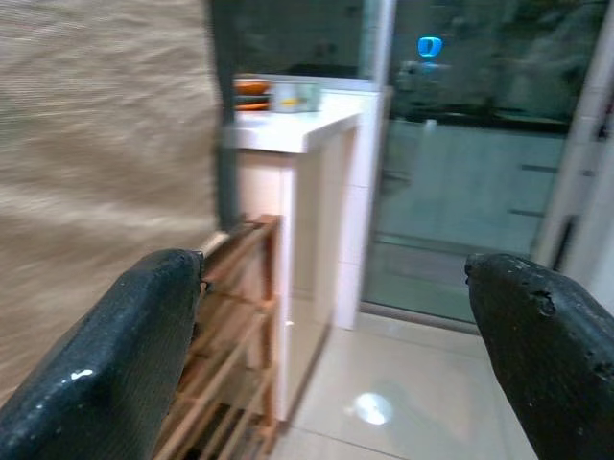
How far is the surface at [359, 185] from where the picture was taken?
I'd say 116.6 cm.
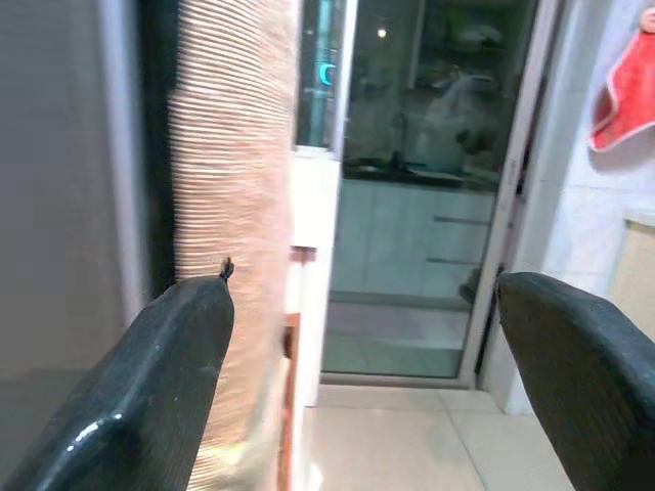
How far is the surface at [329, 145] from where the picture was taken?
I'd say 111.3 cm.
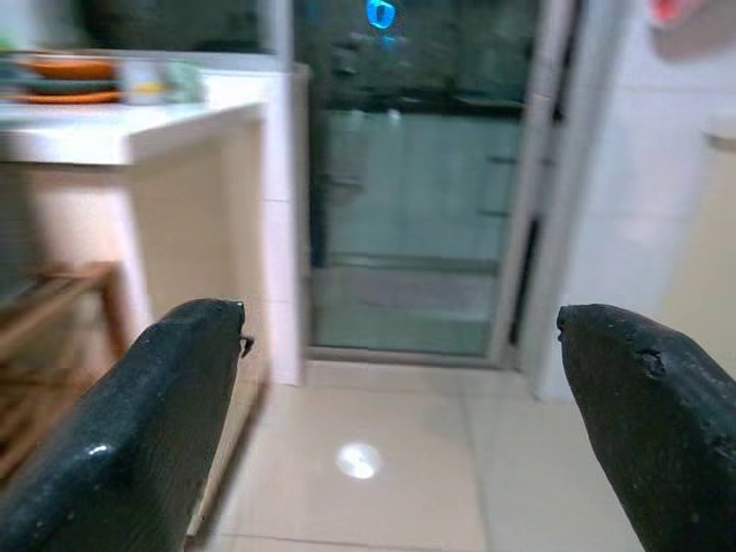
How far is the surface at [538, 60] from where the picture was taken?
I'd say 104.8 cm.
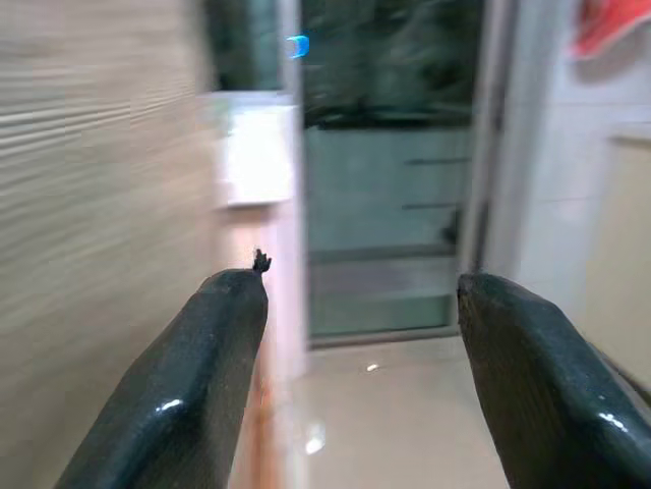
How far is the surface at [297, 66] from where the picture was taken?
I'd say 100.8 cm.
